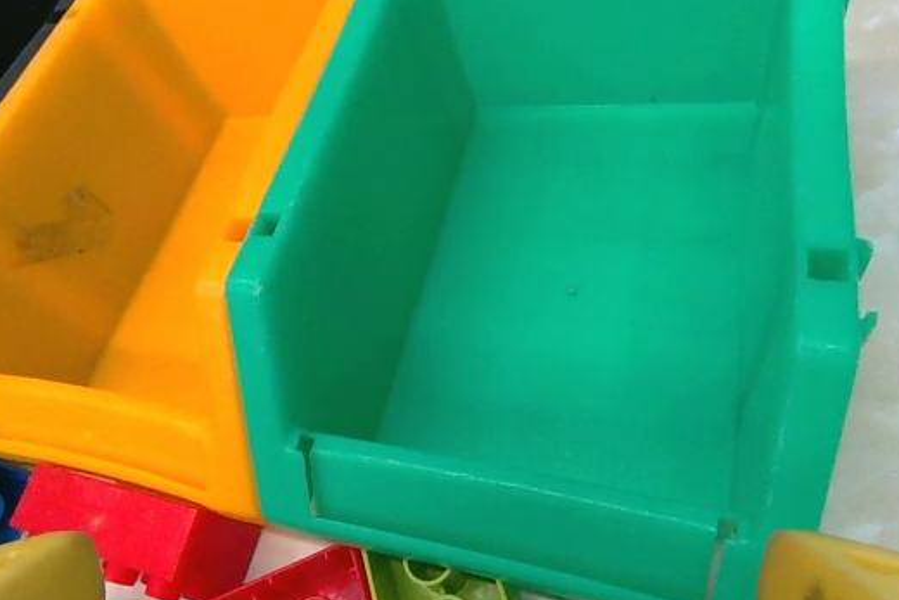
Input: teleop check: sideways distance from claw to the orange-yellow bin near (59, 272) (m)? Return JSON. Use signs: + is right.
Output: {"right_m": -0.129}
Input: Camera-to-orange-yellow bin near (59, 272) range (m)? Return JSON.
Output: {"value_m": 0.237}
